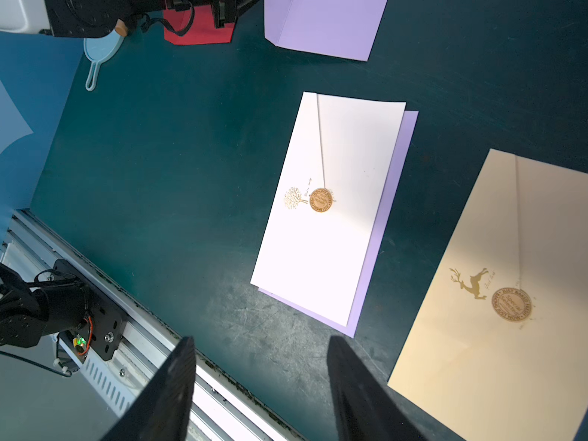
If the picture were mirrored top-to-bottom, would the cream envelope located at (504, 378) then sit nearer the top edge than the white envelope located at (310, 261)?

yes

Wiping the photo from its left edge toward its right edge, which gets reached sooner, the white envelope located at (310, 261) or the cream envelope located at (504, 378)?

the white envelope

Does a push to the right in the image carry the white envelope located at (310, 261) toward or away from the cream envelope located at (504, 378)?

toward

At the same distance, could all of the white envelope located at (310, 261) be captured in a frame sized to just contain the round gold seal located at (509, 301)?

no

Would it be a mistake to say the white envelope located at (310, 261) is smaller than the round gold seal located at (509, 301)?

yes

